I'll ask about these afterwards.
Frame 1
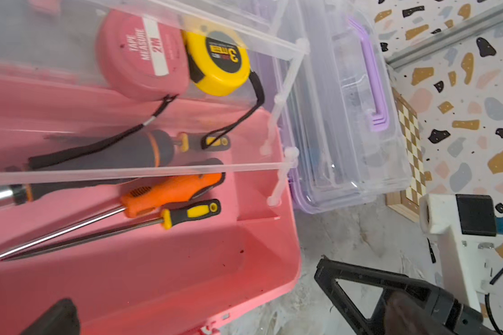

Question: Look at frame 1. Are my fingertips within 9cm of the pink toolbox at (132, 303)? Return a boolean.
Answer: False

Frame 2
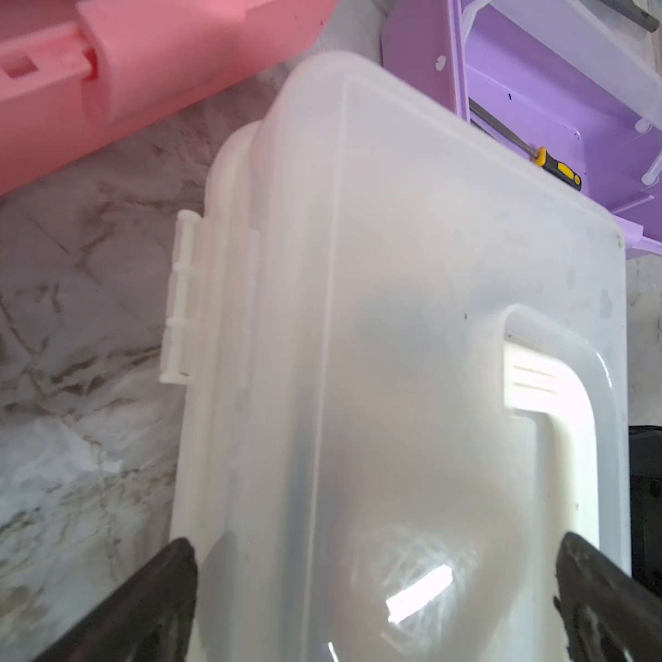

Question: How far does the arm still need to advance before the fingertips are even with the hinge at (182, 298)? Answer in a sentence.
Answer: That'd be 3.7cm.

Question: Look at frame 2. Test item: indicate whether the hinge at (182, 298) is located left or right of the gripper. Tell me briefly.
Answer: Looks like left.

